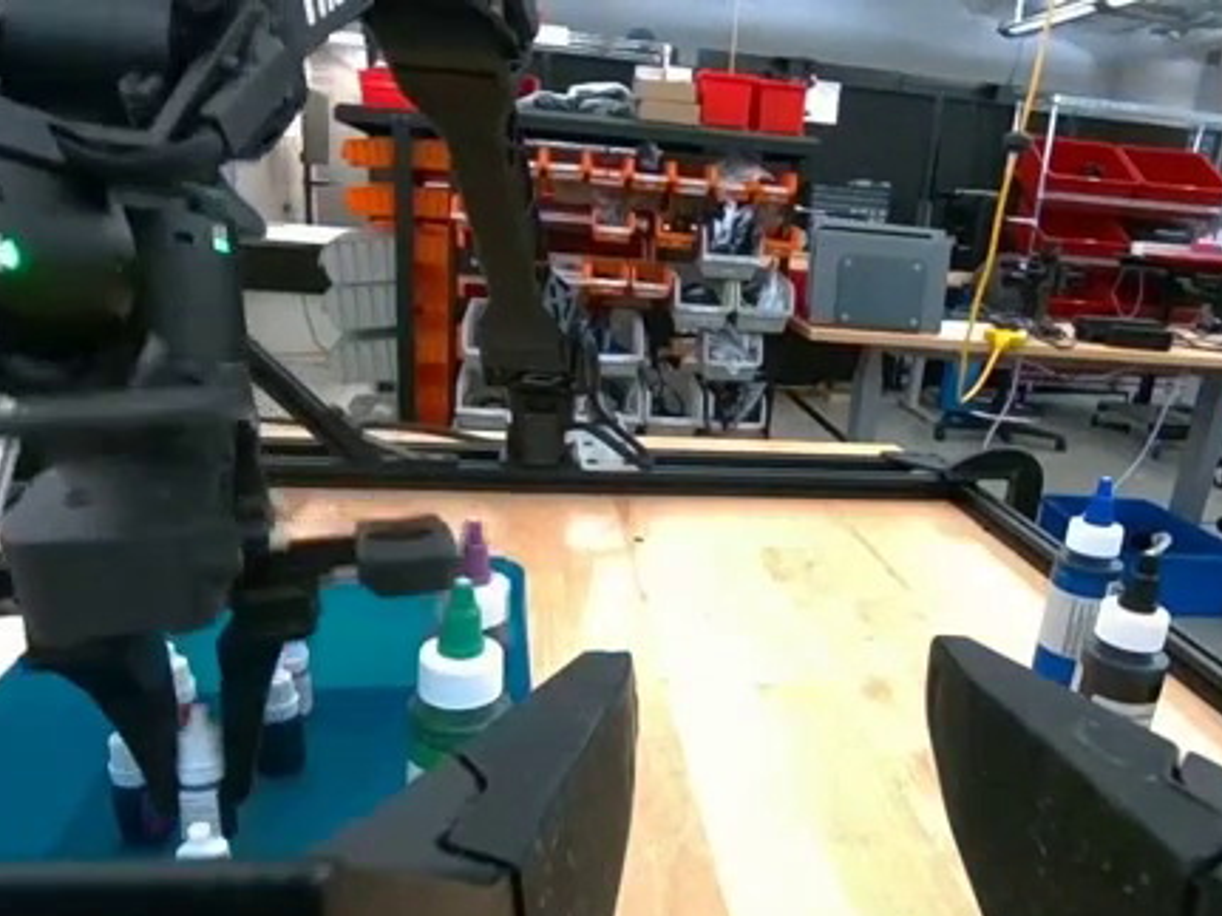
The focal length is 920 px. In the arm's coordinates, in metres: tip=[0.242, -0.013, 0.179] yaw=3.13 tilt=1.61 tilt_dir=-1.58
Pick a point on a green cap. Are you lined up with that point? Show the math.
Green cap: pixel (460, 625)
Where the gripper would land if lowered vertically: below the picture
Gap right in the picture ~ -0.080 m
Gap up in the picture ~ 0.170 m
Picture right, in the arm's axes = (cos(yaw), sin(yaw)) = (cos(3.13), sin(3.13)) = (-1.000, 0.012)
Picture up, in the arm's axes = (-sin(yaw), cos(yaw)) = (-0.012, -1.000)
Move = gap right * picture right + gap up * picture up = -0.080 * (-1.000, 0.012) + 0.170 * (-0.012, -1.000) = (0.078, -0.171) m
New position = tip + move = (0.242, -0.013) + (0.078, -0.171) = (0.320, -0.184) m
Length of the move = sqrt(0.078**2 + (-0.171)**2) = 0.188 m
Lined up (within 0.02 m)? 0.188 >= 0.02, so no
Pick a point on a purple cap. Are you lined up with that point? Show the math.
Purple cap: pixel (474, 568)
Where the gripper would land if lowered vertically: below the picture
Gap right in the picture ~ -0.083 m
Gap up in the picture ~ 0.204 m
Picture right, in the arm's axes = (cos(yaw), sin(yaw)) = (cos(3.13), sin(3.13)) = (-1.000, 0.012)
Picture up, in the arm's axes = (-sin(yaw), cos(yaw)) = (-0.012, -1.000)
Move = gap right * picture right + gap up * picture up = -0.083 * (-1.000, 0.012) + 0.204 * (-0.012, -1.000) = (0.081, -0.205) m
New position = tip + move = (0.242, -0.013) + (0.081, -0.205) = (0.323, -0.218) m
Length of the move = sqrt(0.081**2 + (-0.205)**2) = 0.220 m
Lined up (within 0.02 m)? 0.220 >= 0.02, so no
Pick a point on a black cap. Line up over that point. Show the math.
Black cap: pixel (1141, 582)
Where the gripper would land if lowered vertically: below the picture
Gap right in the picture ~ 0.183 m
Gap up in the picture ~ 0.257 m
Picture right, in the arm's axes = (cos(yaw), sin(yaw)) = (cos(3.13), sin(3.13)) = (-1.000, 0.012)
Picture up, in the arm's axes = (-sin(yaw), cos(yaw)) = (-0.012, -1.000)
Move = gap right * picture right + gap up * picture up = 0.183 * (-1.000, 0.012) + 0.257 * (-0.012, -1.000) = (-0.186, -0.255) m
New position = tip + move = (0.242, -0.013) + (-0.186, -0.255) = (0.056, -0.268) m
Length of the move = sqrt((-0.186)**2 + (-0.255)**2) = 0.316 m
Already lined up (within 0.02 m)? 0.316 >= 0.02, so no
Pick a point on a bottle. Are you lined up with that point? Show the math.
Bottle: pixel (460, 699)
Where the gripper would land if lowered vertically: below the picture
Gap right in the picture ~ -0.079 m
Gap up in the picture ~ 0.162 m
Picture right, in the arm's axes = (cos(yaw), sin(yaw)) = (cos(3.13), sin(3.13)) = (-1.000, 0.012)
Picture up, in the arm's axes = (-sin(yaw), cos(yaw)) = (-0.012, -1.000)
Move = gap right * picture right + gap up * picture up = -0.079 * (-1.000, 0.012) + 0.162 * (-0.012, -1.000) = (0.077, -0.163) m
New position = tip + move = (0.242, -0.013) + (0.077, -0.163) = (0.319, -0.176) m
Length of the move = sqrt(0.077**2 + (-0.163)**2) = 0.180 m
Lined up (within 0.02 m)? 0.180 >= 0.02, so no
